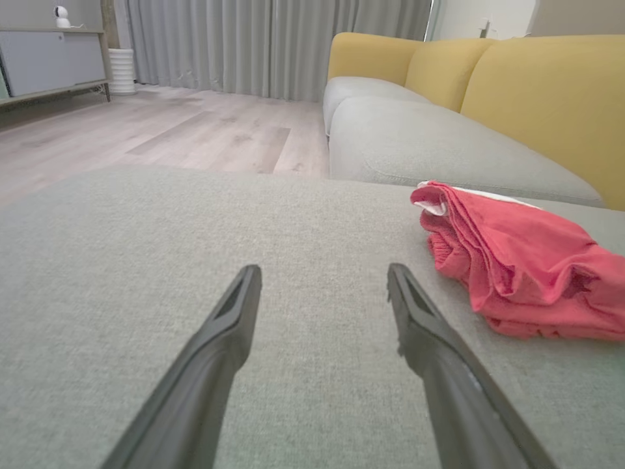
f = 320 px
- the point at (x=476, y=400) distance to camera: 0.059 m
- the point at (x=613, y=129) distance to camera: 0.698 m
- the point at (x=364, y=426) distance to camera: 0.156 m
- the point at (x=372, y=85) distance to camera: 1.946 m
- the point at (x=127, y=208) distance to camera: 0.322 m
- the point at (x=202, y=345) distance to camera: 0.072 m
